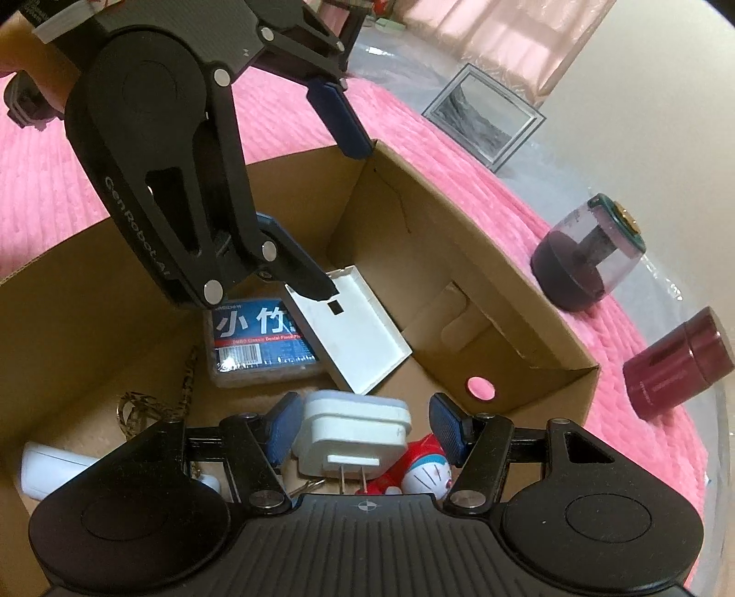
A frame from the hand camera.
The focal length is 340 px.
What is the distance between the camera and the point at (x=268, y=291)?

Roughly 25.5 cm

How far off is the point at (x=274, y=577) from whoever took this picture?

Roughly 3.8 cm

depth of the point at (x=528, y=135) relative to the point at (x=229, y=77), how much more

Roughly 47.4 cm

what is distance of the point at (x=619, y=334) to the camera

Roughly 46.9 cm

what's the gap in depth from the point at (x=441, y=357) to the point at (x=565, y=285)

Roughly 14.4 cm

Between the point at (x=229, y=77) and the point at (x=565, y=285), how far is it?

Roughly 45.3 cm

